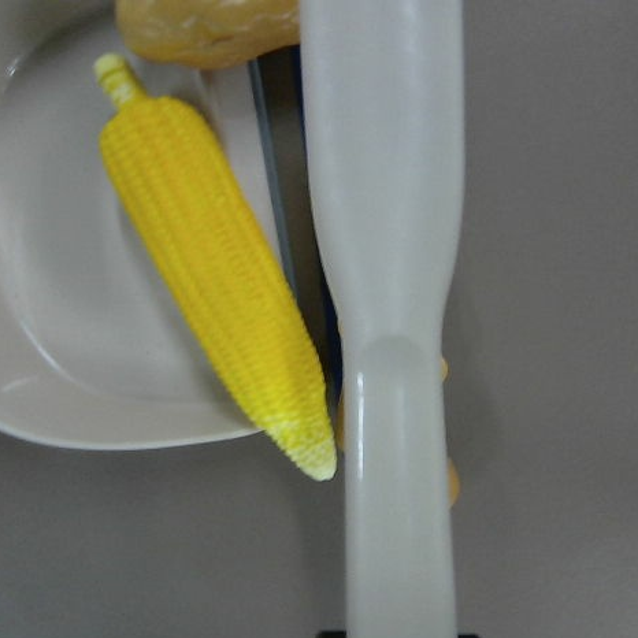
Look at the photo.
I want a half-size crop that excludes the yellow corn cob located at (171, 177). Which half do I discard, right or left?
Left.
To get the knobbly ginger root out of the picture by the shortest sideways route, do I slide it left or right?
Left.
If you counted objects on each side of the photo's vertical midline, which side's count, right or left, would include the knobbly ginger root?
Left.
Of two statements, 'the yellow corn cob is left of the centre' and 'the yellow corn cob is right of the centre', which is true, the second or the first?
The first.
